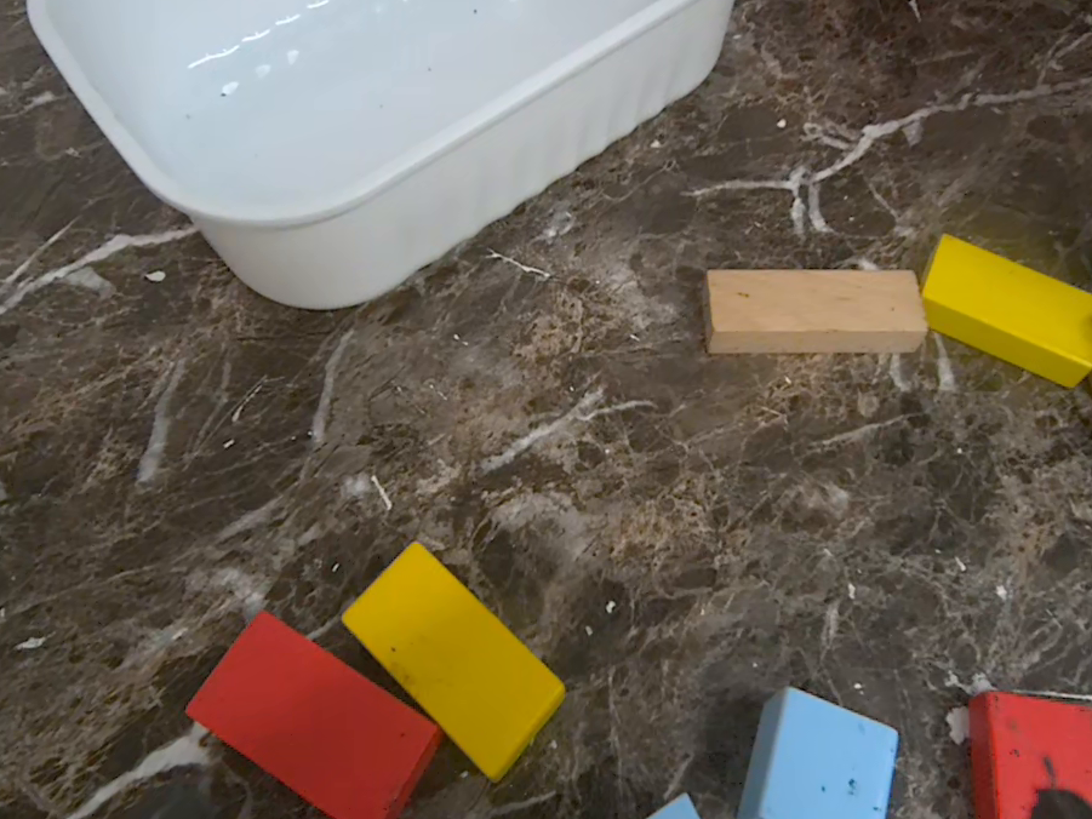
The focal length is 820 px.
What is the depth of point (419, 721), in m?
0.213
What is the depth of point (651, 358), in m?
0.285
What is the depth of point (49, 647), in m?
0.232
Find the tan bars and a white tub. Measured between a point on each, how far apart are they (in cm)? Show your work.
Tan bars: pixel (816, 308), depth ≈ 28.1 cm
White tub: pixel (467, 198), depth ≈ 27.2 cm
Offset in the image plane ≈ 12.3 cm
Depth offset = 28.1 − 27.2 = 0.9 cm
Distance = √(offset in the image plane² + depth offset²) = √(12.3² + 0.9²) = 12.3 cm
